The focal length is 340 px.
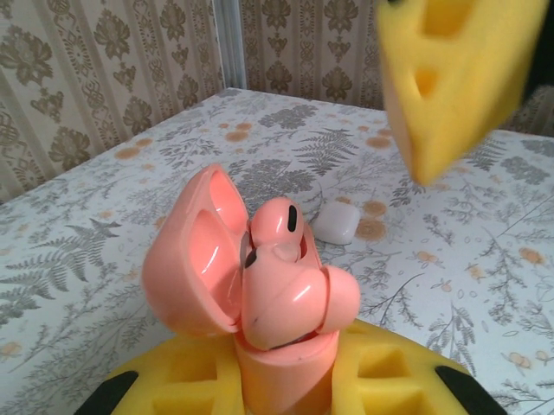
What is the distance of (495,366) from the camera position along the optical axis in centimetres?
25.2

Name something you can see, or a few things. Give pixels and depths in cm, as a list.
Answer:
- table [104,259]: 35.9 cm

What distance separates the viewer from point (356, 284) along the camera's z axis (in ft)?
0.20

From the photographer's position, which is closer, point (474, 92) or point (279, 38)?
point (474, 92)

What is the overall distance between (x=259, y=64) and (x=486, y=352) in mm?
724

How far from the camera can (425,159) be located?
63 millimetres

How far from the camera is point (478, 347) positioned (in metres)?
0.26

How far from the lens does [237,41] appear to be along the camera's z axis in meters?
0.76

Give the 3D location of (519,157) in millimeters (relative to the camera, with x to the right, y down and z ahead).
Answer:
(352, -74, 490)

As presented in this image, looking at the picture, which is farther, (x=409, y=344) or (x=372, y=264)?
(x=372, y=264)

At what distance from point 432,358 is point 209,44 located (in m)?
0.80

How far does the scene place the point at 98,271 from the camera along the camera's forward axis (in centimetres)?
34.6

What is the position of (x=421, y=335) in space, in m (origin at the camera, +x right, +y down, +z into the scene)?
(0.116, 0.105, 0.274)

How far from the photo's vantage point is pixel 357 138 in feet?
1.83

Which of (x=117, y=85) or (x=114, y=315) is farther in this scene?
(x=117, y=85)

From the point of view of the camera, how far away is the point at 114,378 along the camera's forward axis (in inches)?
2.42

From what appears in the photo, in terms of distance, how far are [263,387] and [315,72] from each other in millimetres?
748

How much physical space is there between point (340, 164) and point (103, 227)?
32.7cm
